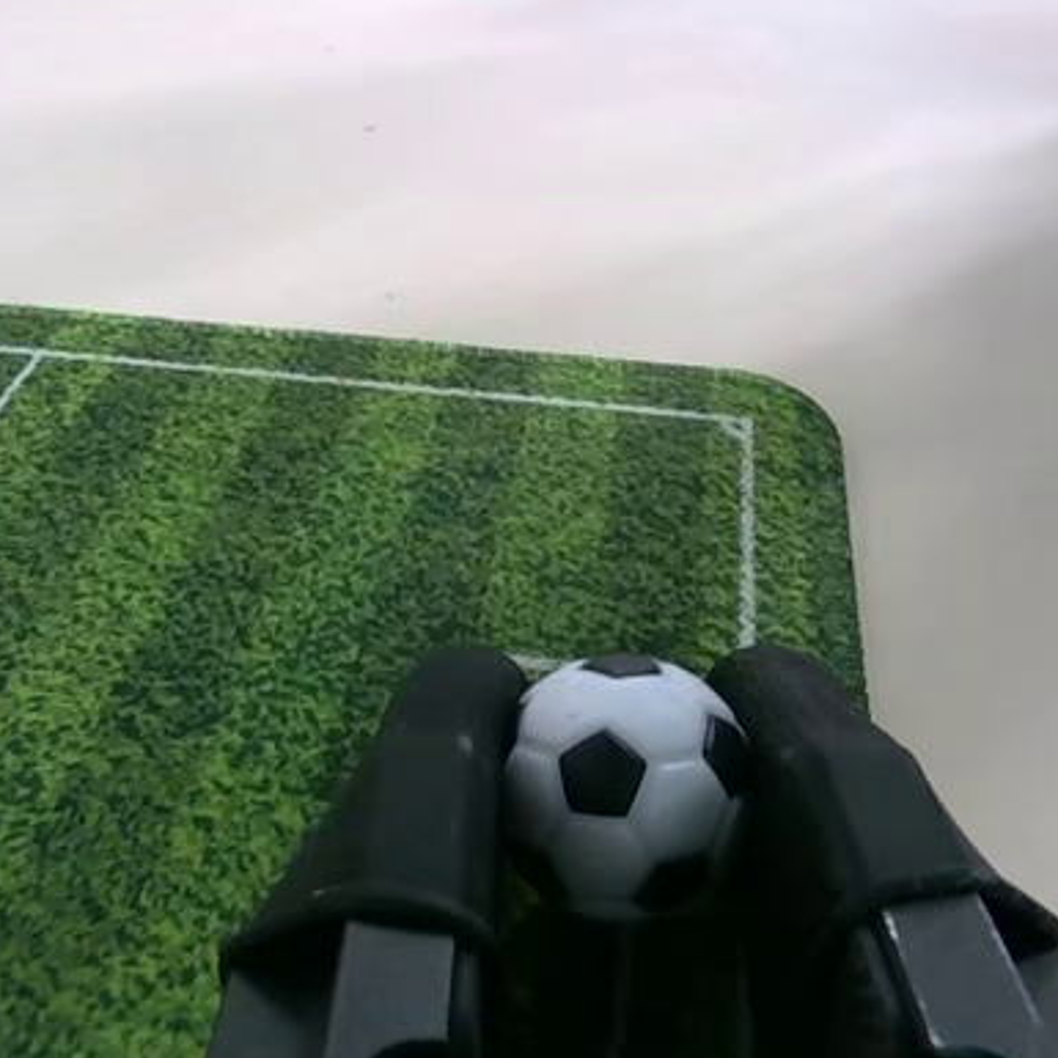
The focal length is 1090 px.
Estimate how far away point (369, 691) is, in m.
0.120
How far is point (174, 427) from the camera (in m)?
0.156
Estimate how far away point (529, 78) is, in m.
0.260
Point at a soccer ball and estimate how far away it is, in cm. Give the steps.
Location: (616, 784)
Edge pixels: (626, 655), (626, 919)
Size in pixels = 919 - 655 = 264 px
True size: about 2.1 cm
Distance from the camera = focal length * true size / size in pixels = 1090 * 2.1 / 264 = 8.7 cm
